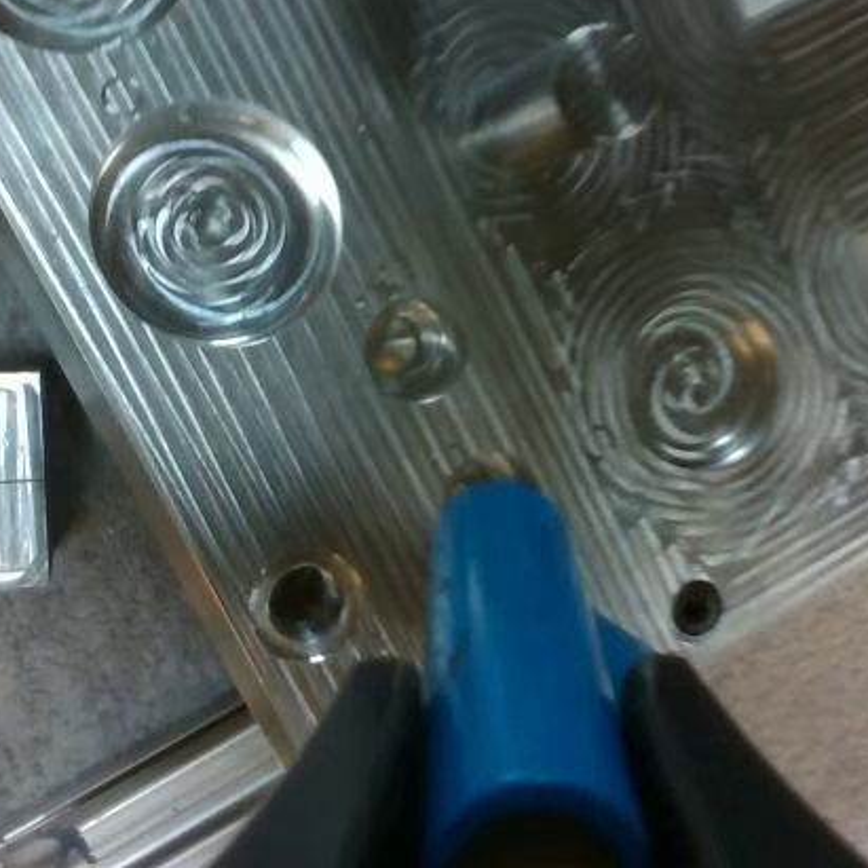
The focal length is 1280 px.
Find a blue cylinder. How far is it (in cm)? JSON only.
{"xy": [520, 719], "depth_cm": 9.6}
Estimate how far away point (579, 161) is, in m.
0.230
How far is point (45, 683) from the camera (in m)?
0.266
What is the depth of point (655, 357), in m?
0.237
